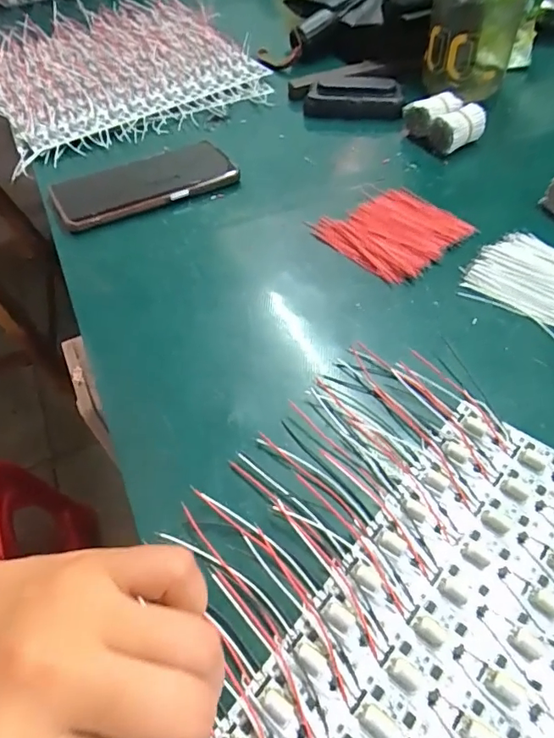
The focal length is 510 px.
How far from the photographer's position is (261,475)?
0.939 feet

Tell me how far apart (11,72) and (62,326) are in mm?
1054

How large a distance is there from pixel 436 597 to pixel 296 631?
6.9 cm

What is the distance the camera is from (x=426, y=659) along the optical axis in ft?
0.746

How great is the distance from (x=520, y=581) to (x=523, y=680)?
0.141 ft

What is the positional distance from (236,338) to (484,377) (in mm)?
165

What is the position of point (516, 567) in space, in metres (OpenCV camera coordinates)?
(0.118, 0.098, 0.251)

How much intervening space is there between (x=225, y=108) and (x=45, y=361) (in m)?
0.680

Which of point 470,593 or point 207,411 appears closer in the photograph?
point 470,593

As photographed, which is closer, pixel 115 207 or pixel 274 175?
pixel 115 207

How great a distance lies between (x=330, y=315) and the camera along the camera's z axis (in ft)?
1.209

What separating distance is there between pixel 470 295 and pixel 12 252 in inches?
59.18

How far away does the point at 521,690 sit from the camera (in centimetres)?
21.8

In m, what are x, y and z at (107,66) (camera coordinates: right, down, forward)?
(-0.201, -0.359, 0.605)

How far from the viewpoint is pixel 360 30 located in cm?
57.7

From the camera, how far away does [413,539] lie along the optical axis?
0.861 ft

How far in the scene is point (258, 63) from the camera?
59.2 cm

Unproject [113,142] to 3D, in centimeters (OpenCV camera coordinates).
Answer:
(-17.0, -23.5, 52.9)

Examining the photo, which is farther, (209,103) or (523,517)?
(209,103)

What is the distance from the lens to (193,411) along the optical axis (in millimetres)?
316

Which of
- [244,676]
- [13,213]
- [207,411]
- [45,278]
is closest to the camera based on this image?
[244,676]

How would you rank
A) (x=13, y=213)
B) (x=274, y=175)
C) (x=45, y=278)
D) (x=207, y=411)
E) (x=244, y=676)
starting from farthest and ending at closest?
(x=45, y=278), (x=13, y=213), (x=274, y=175), (x=207, y=411), (x=244, y=676)

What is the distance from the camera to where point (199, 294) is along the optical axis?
38.9cm
